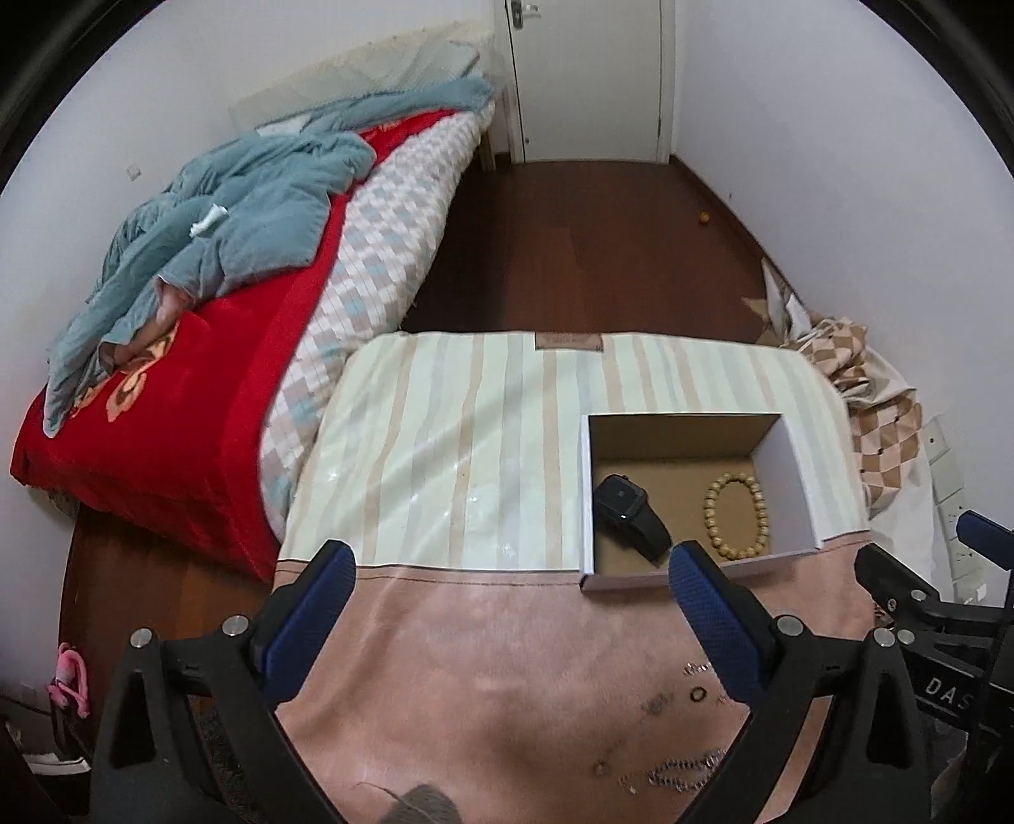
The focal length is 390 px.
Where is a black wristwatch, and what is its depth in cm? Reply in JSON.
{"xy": [621, 508], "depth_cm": 26.4}
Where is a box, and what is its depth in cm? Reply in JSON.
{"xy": [673, 456], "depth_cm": 32.4}
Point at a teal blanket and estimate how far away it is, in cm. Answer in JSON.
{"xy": [272, 184], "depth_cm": 52.6}
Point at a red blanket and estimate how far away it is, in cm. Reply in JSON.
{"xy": [202, 493], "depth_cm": 34.5}
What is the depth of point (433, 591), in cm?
28.8
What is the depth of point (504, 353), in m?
0.415
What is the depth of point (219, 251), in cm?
48.2
